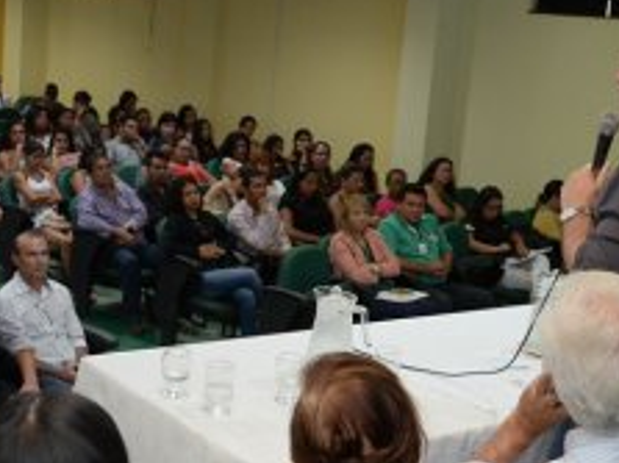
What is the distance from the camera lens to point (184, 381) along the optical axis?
2.62 metres

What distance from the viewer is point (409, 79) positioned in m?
10.6

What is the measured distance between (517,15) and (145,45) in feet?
16.6

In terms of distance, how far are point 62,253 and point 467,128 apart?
4.96m

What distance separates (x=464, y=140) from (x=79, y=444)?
9.85 metres

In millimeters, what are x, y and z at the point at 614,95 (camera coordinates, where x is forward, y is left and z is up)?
(9686, -2570, 1147)

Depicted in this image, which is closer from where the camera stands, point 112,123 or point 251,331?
point 251,331

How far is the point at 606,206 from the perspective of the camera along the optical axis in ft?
7.96

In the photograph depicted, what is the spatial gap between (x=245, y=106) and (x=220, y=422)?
10.4 metres

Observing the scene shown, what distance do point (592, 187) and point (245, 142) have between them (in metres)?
7.19

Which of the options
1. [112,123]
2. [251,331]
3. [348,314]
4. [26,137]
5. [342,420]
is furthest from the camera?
[112,123]

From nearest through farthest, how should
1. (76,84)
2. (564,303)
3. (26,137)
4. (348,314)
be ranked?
(564,303), (348,314), (26,137), (76,84)

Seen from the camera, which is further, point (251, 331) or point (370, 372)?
point (251, 331)

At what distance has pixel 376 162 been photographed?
36.9 feet

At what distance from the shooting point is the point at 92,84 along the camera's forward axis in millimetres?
14203

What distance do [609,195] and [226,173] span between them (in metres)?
5.72

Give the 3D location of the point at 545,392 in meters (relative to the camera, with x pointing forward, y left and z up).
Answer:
(2.21, -0.46, -0.32)

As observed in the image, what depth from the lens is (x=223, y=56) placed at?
12.8 m

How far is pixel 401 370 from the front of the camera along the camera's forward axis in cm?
297

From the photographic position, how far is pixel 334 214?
306 inches

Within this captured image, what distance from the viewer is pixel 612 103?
31.8ft

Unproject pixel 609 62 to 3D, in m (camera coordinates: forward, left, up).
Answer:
(9.76, -2.54, 1.44)
